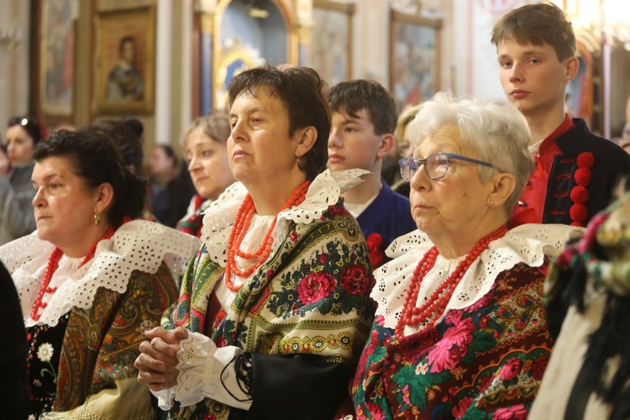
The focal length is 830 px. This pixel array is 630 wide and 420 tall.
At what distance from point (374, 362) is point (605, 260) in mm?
1075

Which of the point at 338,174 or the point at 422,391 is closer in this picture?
the point at 422,391

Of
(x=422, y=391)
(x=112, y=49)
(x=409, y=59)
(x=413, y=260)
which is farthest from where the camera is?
(x=409, y=59)

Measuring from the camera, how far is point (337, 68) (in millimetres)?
13086

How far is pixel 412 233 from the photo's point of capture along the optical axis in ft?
9.36

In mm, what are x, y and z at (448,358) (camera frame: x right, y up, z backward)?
(359, -397, -2234)

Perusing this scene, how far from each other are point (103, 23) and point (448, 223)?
913cm

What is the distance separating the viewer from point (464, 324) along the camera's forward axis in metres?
2.27

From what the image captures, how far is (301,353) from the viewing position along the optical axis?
8.54 feet

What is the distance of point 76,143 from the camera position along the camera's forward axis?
3.43m

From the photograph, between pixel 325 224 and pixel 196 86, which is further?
pixel 196 86

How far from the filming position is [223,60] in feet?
36.4

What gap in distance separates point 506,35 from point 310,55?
31.7ft

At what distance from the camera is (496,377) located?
2.18 meters

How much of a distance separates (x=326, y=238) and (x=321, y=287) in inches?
6.6

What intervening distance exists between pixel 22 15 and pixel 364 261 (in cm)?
880

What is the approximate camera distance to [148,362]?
8.71 ft

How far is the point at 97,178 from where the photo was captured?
344 cm

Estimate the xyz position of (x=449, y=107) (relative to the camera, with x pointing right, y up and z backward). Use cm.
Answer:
(41, 31, -252)

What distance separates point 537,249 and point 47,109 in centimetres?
931

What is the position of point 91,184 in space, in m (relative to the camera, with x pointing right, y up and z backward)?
(-0.92, 0.11, -3.44)

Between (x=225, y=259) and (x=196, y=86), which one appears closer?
(x=225, y=259)

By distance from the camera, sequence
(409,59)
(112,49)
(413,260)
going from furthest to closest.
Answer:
(409,59) > (112,49) > (413,260)
